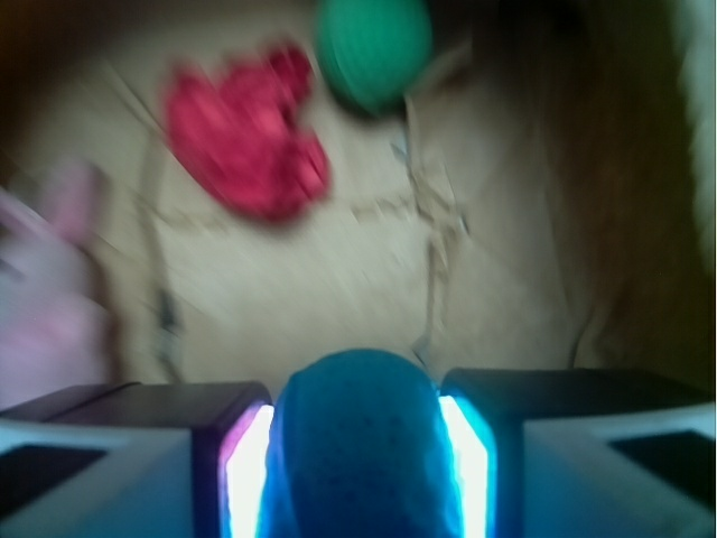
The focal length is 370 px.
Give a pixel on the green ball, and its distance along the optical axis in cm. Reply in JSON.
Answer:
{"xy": [374, 50], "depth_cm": 11.7}

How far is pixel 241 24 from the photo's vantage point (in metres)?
0.143

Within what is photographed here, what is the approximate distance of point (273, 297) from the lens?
147 millimetres

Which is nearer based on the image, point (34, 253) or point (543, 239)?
point (34, 253)

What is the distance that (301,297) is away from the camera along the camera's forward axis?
0.148 metres

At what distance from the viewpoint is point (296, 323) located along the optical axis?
0.484 ft

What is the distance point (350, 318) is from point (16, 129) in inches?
6.37

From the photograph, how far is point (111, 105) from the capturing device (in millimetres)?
144

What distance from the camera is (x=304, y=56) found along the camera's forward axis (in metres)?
0.129

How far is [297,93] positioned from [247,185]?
0.145ft

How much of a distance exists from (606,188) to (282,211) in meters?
0.123

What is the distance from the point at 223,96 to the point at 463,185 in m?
0.095

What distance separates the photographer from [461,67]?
5.63 inches

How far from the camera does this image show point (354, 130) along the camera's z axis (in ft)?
0.488

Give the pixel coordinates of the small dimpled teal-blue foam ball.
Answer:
(355,444)

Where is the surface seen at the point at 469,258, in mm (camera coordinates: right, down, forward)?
(52, -6, 149)

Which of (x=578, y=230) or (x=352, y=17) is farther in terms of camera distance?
(x=578, y=230)

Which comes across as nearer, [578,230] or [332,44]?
[332,44]

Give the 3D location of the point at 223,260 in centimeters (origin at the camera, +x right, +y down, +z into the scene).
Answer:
(-4.6, -0.5, 14.6)
